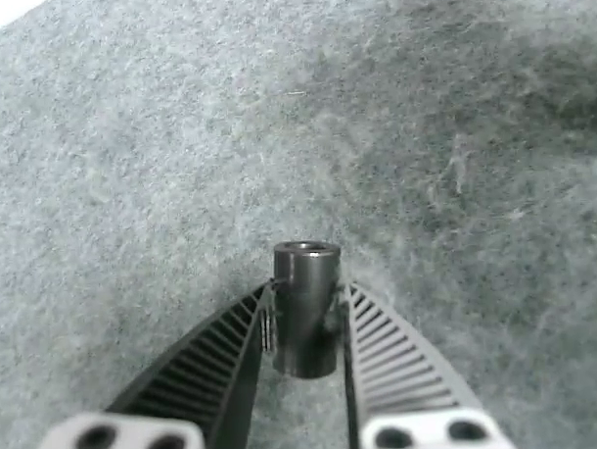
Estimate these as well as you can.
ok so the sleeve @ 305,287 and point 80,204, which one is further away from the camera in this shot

Point 80,204

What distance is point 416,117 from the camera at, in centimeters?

20.4 cm

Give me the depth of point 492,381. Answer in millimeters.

150 mm

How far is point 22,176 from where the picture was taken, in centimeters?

27.3 cm

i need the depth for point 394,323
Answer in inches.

4.3 in

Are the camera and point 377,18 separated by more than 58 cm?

No

